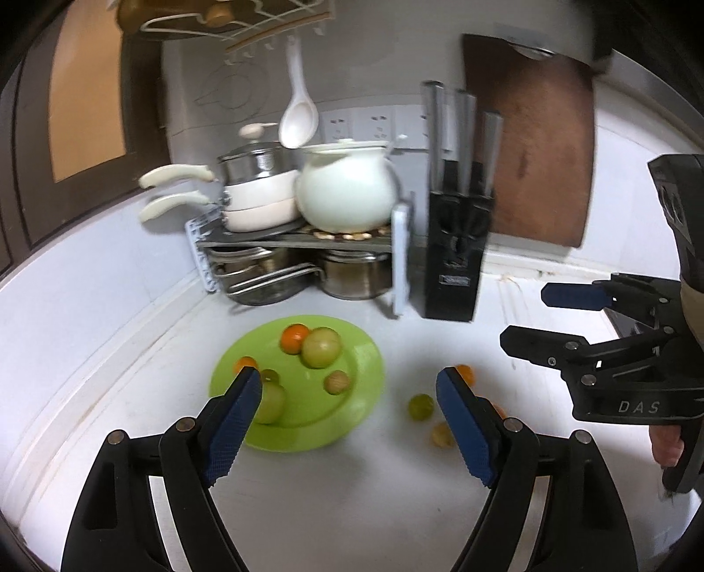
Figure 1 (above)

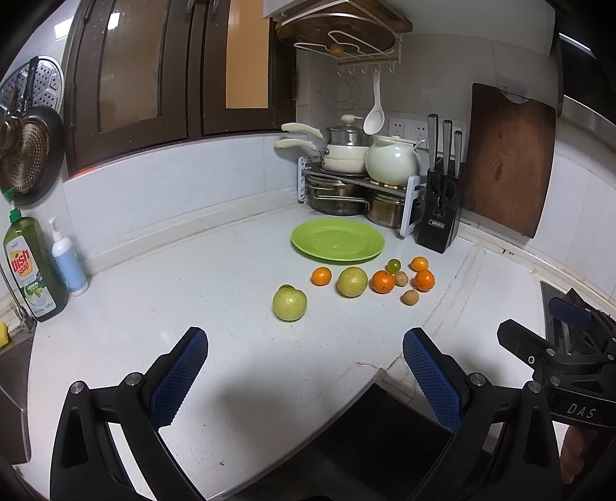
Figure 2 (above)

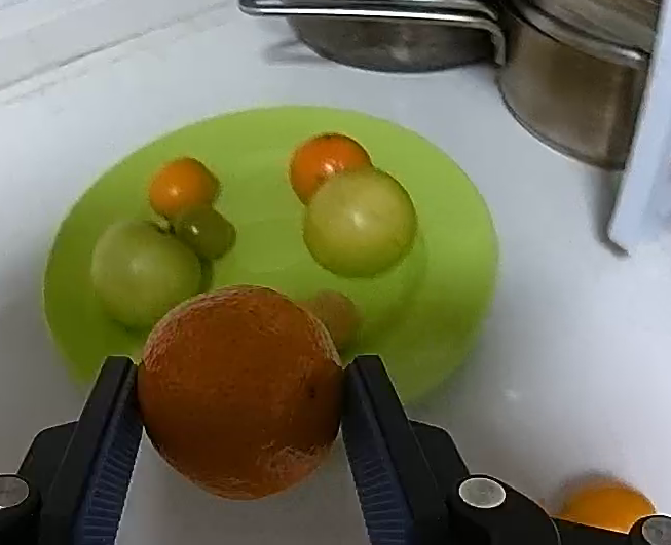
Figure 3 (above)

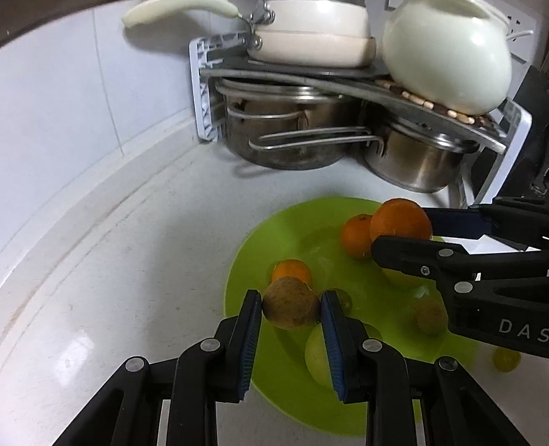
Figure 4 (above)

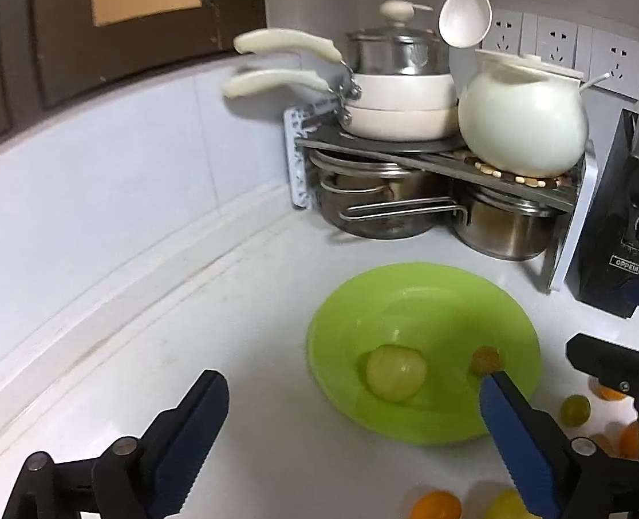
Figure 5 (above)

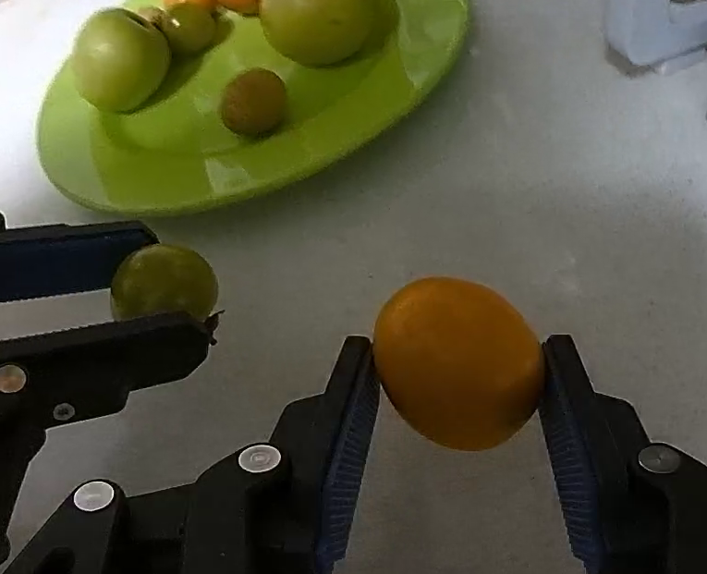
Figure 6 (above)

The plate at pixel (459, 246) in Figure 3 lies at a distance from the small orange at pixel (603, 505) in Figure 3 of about 14.2 cm.
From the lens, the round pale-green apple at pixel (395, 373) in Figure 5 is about 25.4 cm away.
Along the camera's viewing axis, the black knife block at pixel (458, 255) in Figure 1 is 35.1 cm out.
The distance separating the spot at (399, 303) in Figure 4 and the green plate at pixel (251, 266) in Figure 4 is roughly 13.0 cm.
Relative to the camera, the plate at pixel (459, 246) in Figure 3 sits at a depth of 29.8 cm.
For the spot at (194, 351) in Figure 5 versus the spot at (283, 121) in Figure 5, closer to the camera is the spot at (194, 351) in Figure 5.
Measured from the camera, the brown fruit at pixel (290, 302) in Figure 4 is 11.4 cm away.
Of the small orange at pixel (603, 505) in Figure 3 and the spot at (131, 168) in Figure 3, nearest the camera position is the small orange at pixel (603, 505) in Figure 3.
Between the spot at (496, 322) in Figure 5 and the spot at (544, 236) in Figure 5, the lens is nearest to the spot at (496, 322) in Figure 5.
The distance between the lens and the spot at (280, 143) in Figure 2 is 65.9 cm.
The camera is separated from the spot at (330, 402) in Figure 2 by 23.5 cm.
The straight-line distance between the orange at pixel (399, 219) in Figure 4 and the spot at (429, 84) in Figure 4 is 16.0 cm.
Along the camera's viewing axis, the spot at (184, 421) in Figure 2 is 19.8 cm out.
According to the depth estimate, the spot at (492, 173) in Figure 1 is 25.2 cm from the camera.
